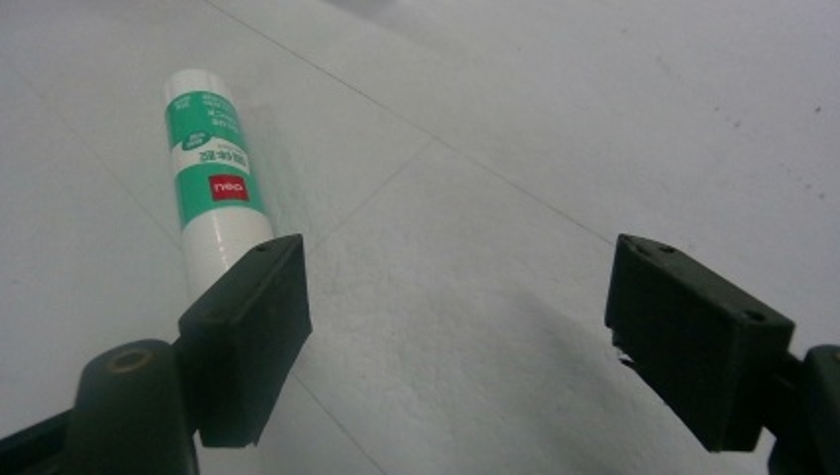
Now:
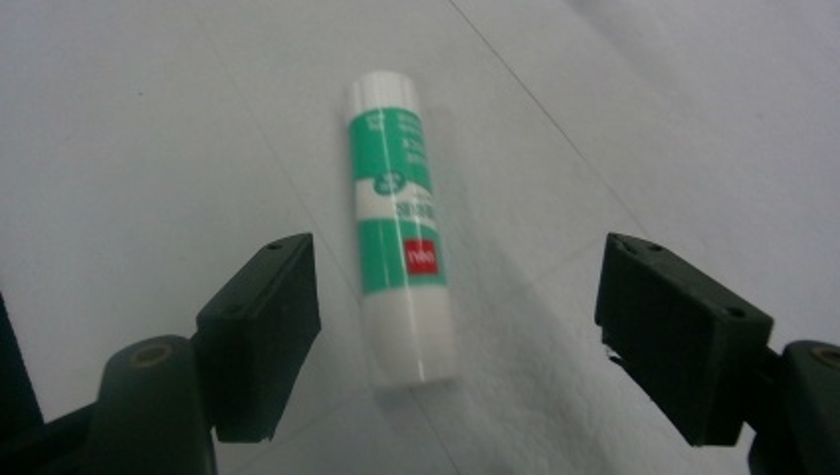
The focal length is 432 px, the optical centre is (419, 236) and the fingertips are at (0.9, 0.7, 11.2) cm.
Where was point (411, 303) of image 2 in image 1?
[216, 220]
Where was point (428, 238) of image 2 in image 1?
[236, 175]
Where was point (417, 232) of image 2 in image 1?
[222, 170]
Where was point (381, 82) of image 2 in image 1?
[186, 76]
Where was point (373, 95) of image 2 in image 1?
[180, 87]
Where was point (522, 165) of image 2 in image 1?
[335, 126]
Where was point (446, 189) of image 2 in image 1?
[272, 159]
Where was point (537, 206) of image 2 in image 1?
[353, 151]
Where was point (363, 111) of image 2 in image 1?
[172, 100]
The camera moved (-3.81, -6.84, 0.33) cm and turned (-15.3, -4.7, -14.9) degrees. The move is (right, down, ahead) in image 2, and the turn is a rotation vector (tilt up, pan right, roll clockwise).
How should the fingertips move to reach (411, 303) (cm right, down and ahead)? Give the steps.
Same point in image 1: (216, 220)
Lens distortion: small
With the camera's turn undone = (216, 220) rotated by (15.3, 4.7, 14.9) degrees = (273, 54)
Disparity in y = 54 - 303 = -249 px
Pixels from centre = 54 - 236 = -182 px
Depth = (focal length * move down - pixels from centre * move ahead) / disparity = (432 * (-6.84) - (-182) * 0.33) / (-249) = (-2954.88 - (-60.06)) / (-249) = -2894.82 / (-249) = 11.6 cm
Right of the camera = (x - centre x) * depth / focal length = (411 - 419) * 11.6 / 432 = -0.2 cm
Down from the camera = (y - centre y) * depth / focal length = (303 - 236) * 11.6 / 432 = 1.8 cm
From the fingertips = (right, down, depth) - fingertips = (-0.2, 1.8, 11.6) - (0.9, 0.7, 11.2) = (-1.1, 1.1, 0.4) cm
Between the fingers? maybe
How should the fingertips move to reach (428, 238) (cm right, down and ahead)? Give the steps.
Same point in image 1: (236, 175)
Lens distortion: small
With the camera's turn undone = (236, 175) rotated by (15.3, 4.7, 14.9) degrees = (300, 10)
Disparity in y = 10 - 238 = -228 px
Pixels from centre = 10 - 236 = -226 px
Depth = (focal length * move down - pixels from centre * move ahead) / disparity = (432 * (-6.84) - (-226) * 0.33) / (-228) = (-2954.88 - (-74.58)) / (-228) = -2880.3 / (-228) = 12.6 cm
Right of the camera = (x - centre x) * depth / focal length = (428 - 419) * 12.6 / 432 = 0.3 cm
Down from the camera = (y - centre y) * depth / focal length = (238 - 236) * 12.6 / 432 = 0.1 cm
From the fingertips = (right, down, depth) - fingertips = (0.3, 0.1, 12.6) - (0.9, 0.7, 11.2) = (-0.6, -0.6, 1.4) cm
Between the fingers? maybe
